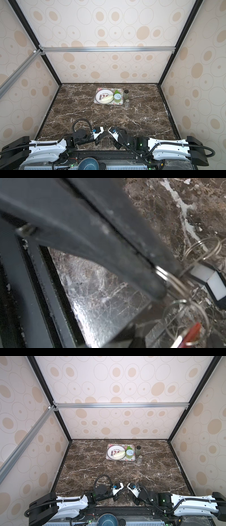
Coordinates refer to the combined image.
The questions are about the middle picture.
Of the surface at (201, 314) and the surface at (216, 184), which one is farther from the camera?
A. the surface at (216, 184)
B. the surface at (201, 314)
A

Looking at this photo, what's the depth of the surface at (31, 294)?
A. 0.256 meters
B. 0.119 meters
A

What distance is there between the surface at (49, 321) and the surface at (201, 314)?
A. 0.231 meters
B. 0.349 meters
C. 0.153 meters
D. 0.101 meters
C

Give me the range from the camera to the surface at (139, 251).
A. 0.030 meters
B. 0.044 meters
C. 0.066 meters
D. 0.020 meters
C

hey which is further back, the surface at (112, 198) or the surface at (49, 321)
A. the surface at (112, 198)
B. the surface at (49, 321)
B

